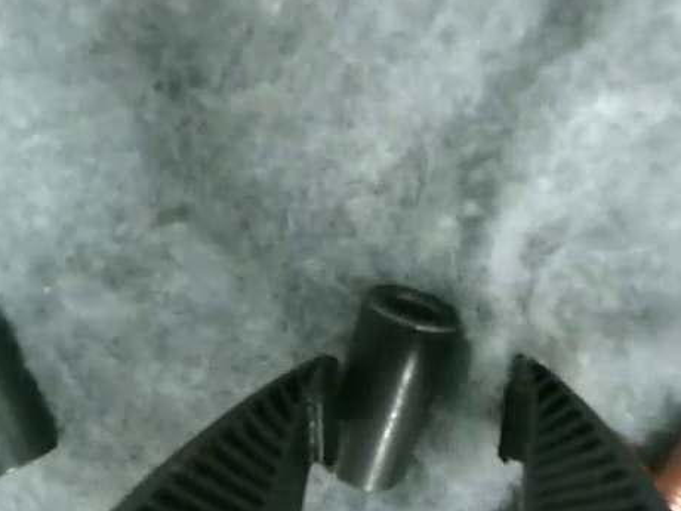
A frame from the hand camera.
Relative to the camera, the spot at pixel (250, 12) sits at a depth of 12.3 cm.
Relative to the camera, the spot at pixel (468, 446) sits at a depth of 12.4 cm.
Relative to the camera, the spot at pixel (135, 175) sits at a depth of 14.1 cm.
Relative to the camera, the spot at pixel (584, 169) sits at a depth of 10.6 cm.
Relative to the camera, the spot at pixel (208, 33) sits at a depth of 12.7 cm.
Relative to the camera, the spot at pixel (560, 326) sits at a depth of 11.3 cm.
